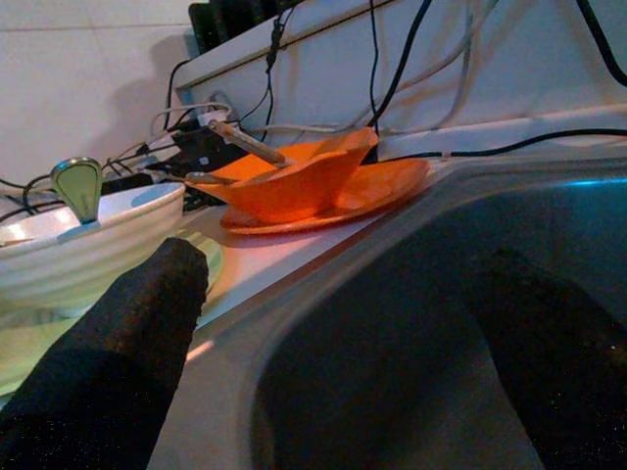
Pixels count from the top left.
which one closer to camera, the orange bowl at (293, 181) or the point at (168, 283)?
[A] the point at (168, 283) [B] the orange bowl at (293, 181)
[A]
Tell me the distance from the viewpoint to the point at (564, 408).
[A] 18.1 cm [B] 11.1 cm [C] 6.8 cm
[C]
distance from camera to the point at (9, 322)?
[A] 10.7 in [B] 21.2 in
[A]
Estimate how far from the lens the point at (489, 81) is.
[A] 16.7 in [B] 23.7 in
[A]
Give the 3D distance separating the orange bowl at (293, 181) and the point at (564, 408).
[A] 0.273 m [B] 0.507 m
[A]
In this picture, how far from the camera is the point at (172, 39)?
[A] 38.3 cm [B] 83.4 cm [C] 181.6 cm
[B]
